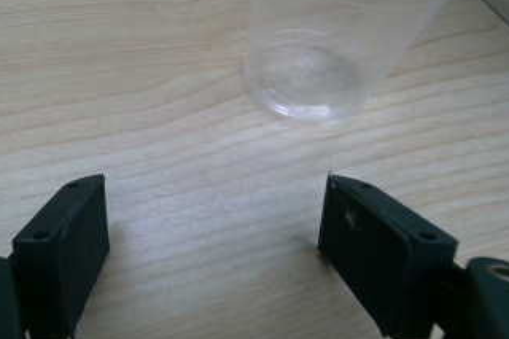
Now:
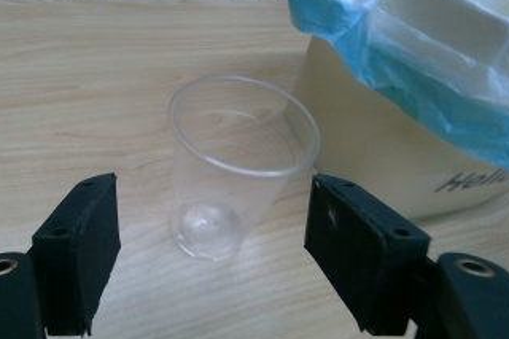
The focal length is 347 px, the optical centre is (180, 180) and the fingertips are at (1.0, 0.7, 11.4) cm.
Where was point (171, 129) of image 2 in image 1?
out of view
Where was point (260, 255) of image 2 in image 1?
[396, 120]
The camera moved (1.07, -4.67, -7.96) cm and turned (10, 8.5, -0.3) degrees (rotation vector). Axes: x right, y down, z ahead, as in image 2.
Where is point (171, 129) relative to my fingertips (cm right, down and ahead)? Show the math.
Match in image 1: out of view, so can't triangulate
Depth by eye ≈ 15.7 cm
Right of the camera = (x - centre x) * depth / focal length = (171 - 180) * 15.7 / 347 = -0.4 cm
Down from the camera = (y - centre y) * depth / focal length = (129 - 180) * 15.7 / 347 = -2.3 cm
From the fingertips = (right, down, depth) - fingertips = (-0.4, -2.3, 15.7) - (1.0, 0.7, 11.4) = (-1.4, -3.0, 4.3) cm
If I closed now, would that point be between the fingertips? no
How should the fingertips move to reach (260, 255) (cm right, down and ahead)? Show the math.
Match in image 1: (396, 120)
Lens distortion: small
Without the rotation = (396, 120) rotated by (-10, -8.5, 0.3) degrees = (328, 184)
Parallax in y = 184 - 255 = -71 px
Pixels from centre = 184 - 180 = 4 px
Depth = (focal length * move down - pixels from centre * move ahead) / parallax = (347 * (-4.67) - 4 * (-7.96)) / (-71) = (-1620.49 - (-31.84)) / (-71) = -1588.65 / (-71) = 22.4 cm
Right of the camera = (x - centre x) * depth / focal length = (260 - 180) * 22.4 / 347 = 5.2 cm
Down from the camera = (y - centre y) * depth / focal length = (255 - 180) * 22.4 / 347 = 4.8 cm
From the fingertips = (right, down, depth) - fingertips = (5.2, 4.8, 22.4) - (1.0, 0.7, 11.4) = (4.2, 4.1, 11.0) cm
If I closed now, would that point be between the fingertips? no
